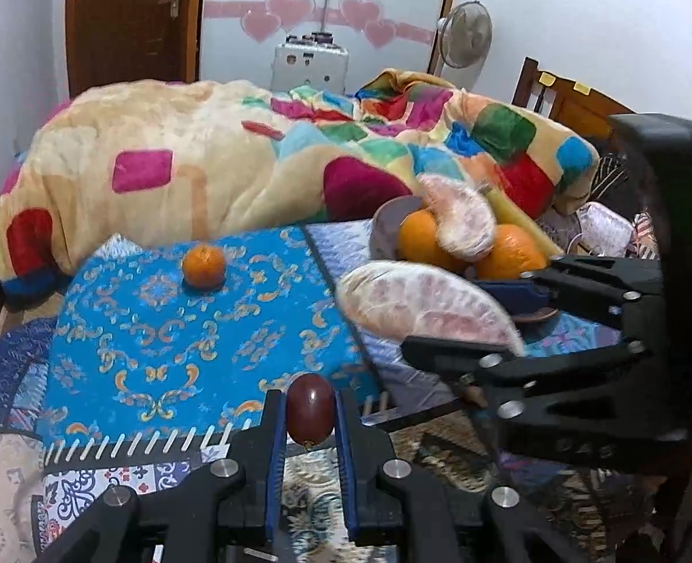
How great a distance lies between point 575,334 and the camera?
27.6 centimetres

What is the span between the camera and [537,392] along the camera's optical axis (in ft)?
0.370

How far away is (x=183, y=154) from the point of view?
46.5cm

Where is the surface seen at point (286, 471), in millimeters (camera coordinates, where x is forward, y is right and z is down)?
(155, -28, 93)

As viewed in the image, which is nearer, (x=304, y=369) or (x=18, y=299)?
(x=304, y=369)

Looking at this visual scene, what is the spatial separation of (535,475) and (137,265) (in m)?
0.323

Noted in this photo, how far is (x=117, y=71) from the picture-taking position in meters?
1.757

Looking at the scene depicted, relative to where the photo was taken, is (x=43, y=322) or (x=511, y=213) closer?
(x=511, y=213)

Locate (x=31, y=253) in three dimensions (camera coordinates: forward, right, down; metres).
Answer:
(0.381, -0.475, -0.057)

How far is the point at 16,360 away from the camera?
0.274m

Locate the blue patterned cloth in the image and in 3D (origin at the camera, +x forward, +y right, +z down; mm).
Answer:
(173, 343), at (204, -110, 39)

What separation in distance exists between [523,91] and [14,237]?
1.988 metres

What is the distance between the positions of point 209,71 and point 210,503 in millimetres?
2099

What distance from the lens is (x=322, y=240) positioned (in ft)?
1.039

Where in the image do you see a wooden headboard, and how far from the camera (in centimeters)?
(565, 101), 124.0 centimeters

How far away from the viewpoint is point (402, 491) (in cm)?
6.9

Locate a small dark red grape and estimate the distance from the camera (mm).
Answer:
(309, 410), 112 mm

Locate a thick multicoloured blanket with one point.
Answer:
[219,170]

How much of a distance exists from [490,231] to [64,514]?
1.025 feet

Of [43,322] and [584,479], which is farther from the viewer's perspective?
[43,322]

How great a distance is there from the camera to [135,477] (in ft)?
0.434
